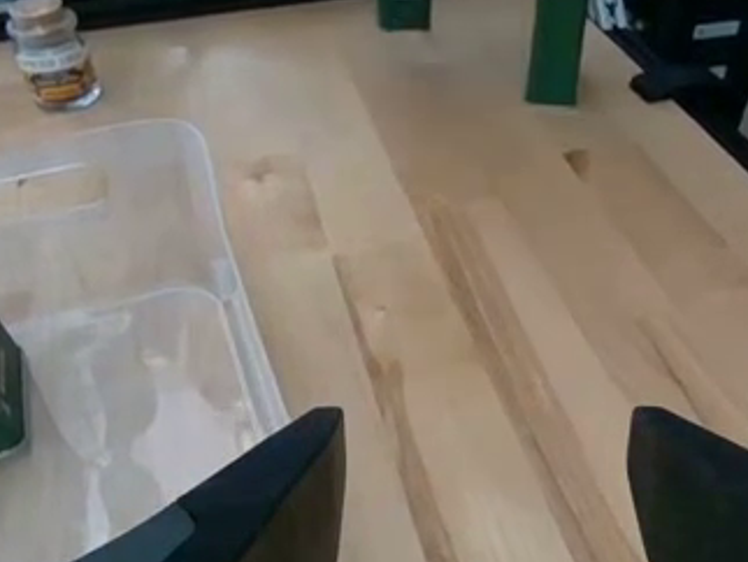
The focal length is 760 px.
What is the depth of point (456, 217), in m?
0.385
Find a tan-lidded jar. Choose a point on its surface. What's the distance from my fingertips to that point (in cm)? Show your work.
Where the fingertips would meet: at (484, 453), depth ≈ 11.0 cm
Tan-lidded jar: at (54, 61), depth ≈ 44.9 cm
Ahead = object depth - fingertip depth = 44.9 - 11.0 = 33.9 cm
Right of the fingertips ≈ -22.7 cm
Down from the fingertips ≈ -17.5 cm
Straight-line distance = √(ahead² + right² + down²) = √(33.9² + (-22.7)² + (-17.5)²) = 44.4 cm
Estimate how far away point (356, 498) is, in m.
0.269
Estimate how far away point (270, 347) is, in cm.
32.3
